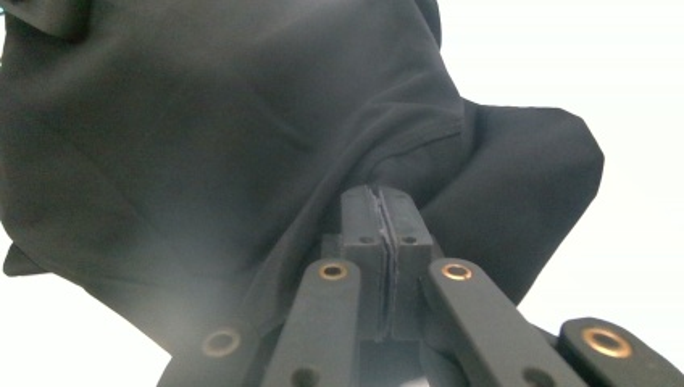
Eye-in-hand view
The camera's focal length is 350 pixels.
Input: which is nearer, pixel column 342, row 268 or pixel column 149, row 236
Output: Pixel column 342, row 268
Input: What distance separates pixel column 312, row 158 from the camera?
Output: 14.4 cm
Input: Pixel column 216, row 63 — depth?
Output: 15.9 cm
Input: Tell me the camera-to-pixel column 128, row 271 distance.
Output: 15.2 cm
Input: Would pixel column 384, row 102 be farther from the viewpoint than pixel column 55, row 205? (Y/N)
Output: N
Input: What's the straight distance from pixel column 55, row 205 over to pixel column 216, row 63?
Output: 10.3 cm
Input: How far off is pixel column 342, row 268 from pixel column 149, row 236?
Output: 12.6 cm
